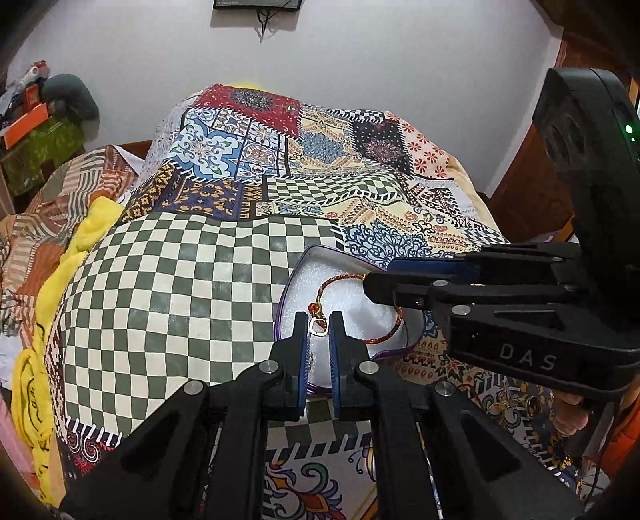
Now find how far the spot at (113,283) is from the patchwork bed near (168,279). roughly 4.8 cm
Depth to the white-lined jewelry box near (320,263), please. roughly 18.4 cm
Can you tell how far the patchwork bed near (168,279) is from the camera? roughly 15.1 cm
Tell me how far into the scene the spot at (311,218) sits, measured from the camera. roughly 23.7 cm
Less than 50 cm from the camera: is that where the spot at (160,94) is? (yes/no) no
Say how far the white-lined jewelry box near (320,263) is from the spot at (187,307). roughly 10.2 cm
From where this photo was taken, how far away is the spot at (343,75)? roughly 102.5 cm
